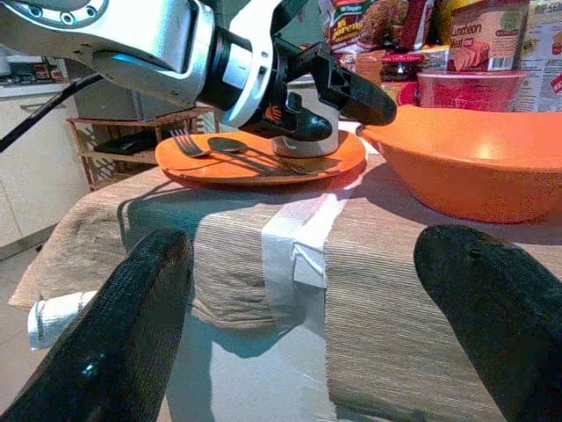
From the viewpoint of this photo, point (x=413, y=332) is 0.22m away.
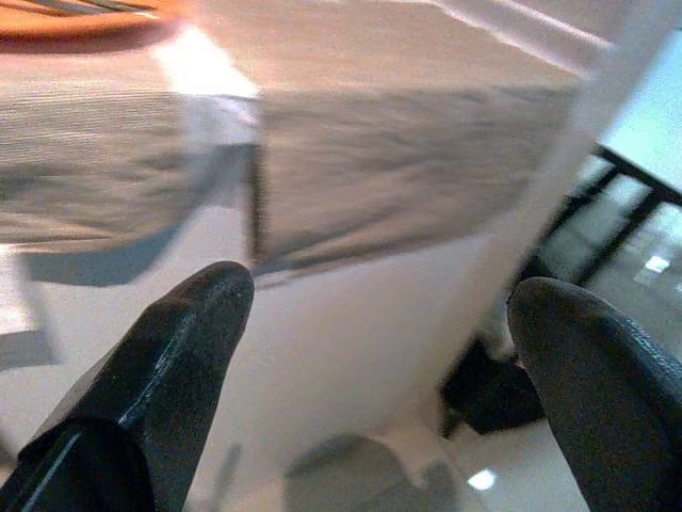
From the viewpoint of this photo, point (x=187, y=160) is 0.26m away.
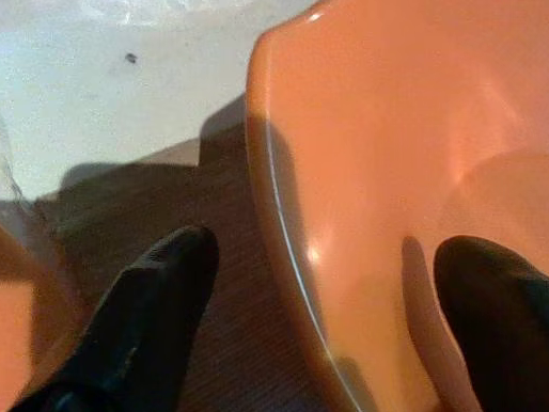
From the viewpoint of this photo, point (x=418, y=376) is 0.09m away.
